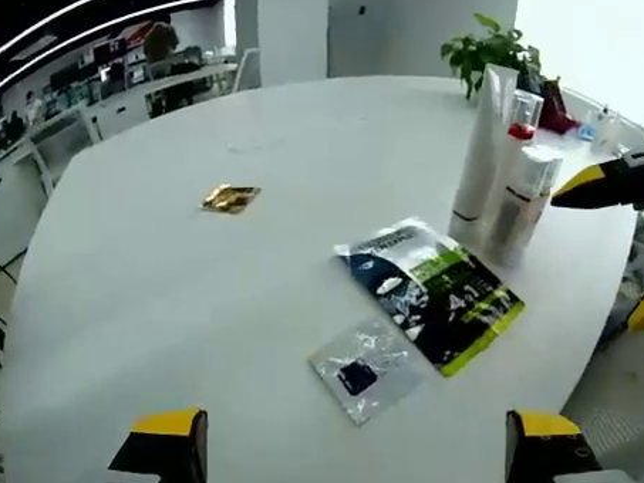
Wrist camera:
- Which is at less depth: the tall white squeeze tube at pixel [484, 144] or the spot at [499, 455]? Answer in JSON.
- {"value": "spot at [499, 455]"}
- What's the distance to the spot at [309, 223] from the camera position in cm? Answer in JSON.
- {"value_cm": 33.4}
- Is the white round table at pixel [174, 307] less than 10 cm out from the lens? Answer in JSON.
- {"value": false}
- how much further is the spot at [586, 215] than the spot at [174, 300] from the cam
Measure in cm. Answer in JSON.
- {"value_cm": 10.5}
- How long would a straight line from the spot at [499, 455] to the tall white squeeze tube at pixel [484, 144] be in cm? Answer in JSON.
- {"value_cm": 24.9}
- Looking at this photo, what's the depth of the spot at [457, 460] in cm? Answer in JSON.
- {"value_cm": 13.9}
